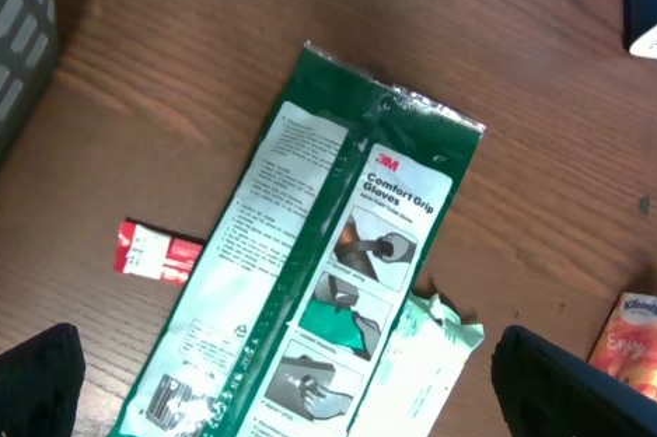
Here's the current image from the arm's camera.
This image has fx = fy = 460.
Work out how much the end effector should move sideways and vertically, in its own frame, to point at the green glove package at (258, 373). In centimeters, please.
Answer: left by 1.6cm, then down by 15.5cm
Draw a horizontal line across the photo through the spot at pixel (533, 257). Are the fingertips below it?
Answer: yes
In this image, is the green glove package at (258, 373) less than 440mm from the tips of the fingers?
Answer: yes
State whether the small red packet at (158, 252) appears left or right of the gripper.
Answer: left
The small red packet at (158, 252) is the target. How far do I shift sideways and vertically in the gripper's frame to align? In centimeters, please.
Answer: left by 8.4cm, then down by 9.9cm
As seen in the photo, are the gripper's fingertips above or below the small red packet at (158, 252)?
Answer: below
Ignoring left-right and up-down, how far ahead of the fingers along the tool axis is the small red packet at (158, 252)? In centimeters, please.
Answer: 18.3cm
